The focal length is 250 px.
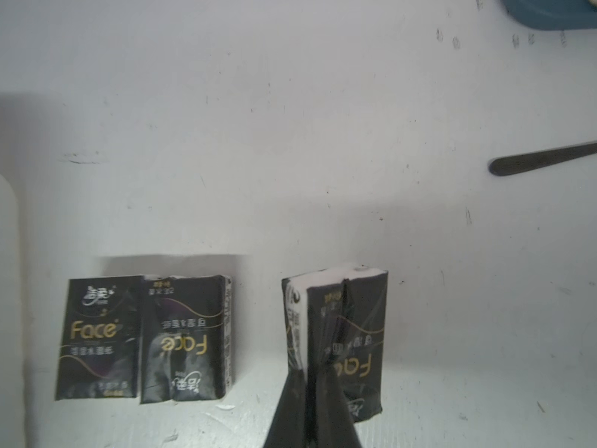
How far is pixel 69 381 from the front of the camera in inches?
5.11

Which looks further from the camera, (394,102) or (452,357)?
(394,102)

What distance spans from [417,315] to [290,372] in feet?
0.319

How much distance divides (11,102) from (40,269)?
0.431ft

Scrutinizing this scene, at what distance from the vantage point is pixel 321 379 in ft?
0.263

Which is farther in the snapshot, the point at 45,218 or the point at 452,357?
the point at 45,218

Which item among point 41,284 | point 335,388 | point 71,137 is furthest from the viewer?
point 71,137

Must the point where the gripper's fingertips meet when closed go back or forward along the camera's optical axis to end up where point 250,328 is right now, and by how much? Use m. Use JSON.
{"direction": "forward", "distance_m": 0.058}

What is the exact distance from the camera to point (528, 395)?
0.142 meters

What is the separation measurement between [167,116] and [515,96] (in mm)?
244

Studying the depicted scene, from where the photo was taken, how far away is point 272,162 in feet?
0.572

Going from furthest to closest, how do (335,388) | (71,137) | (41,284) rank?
(71,137)
(41,284)
(335,388)

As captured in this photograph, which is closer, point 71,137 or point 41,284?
point 41,284

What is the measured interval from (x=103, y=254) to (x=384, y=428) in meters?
0.201

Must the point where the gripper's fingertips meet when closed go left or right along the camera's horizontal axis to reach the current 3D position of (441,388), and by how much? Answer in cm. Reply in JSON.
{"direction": "right", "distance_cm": 7.9}

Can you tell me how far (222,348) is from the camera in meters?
0.132

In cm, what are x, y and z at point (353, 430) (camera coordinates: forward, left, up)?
(6.0, -1.3, -4.7)

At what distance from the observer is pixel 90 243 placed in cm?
16.6

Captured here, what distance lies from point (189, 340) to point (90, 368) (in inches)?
2.28

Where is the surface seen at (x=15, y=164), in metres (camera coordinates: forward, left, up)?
(0.179, 0.212, 0.041)

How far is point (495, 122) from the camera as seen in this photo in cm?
17.6

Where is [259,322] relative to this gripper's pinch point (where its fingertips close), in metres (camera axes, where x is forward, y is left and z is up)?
(0.058, 0.025, -0.003)

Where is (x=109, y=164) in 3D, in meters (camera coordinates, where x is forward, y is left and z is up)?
(0.177, 0.138, 0.040)

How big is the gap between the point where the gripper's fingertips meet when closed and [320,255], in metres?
0.076

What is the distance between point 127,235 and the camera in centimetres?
16.6

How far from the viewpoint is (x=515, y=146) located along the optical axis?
17.2cm

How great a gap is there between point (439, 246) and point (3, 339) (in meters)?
0.266
